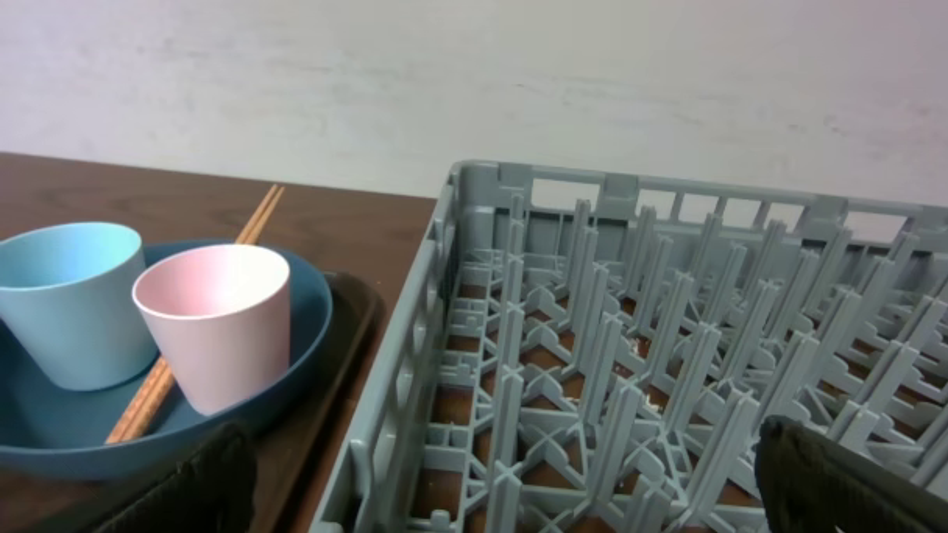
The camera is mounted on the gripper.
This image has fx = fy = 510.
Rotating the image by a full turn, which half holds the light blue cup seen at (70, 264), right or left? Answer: left
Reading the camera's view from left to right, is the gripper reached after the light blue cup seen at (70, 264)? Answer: yes
